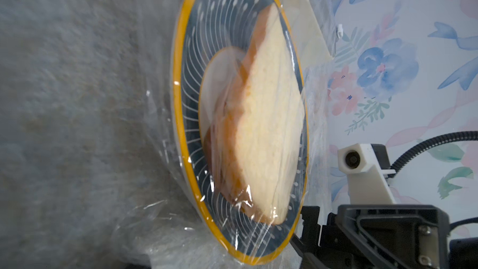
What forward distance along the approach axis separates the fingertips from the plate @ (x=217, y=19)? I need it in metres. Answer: Roughly 0.078 metres.
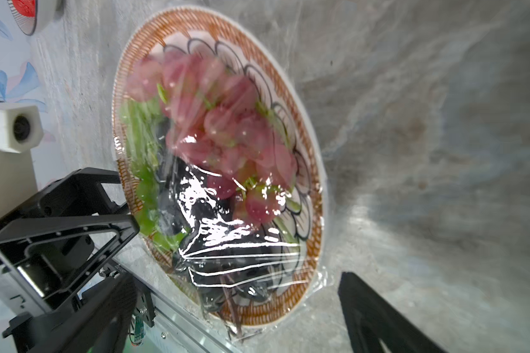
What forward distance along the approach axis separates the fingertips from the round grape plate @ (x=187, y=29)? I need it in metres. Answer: Roughly 0.077 metres.
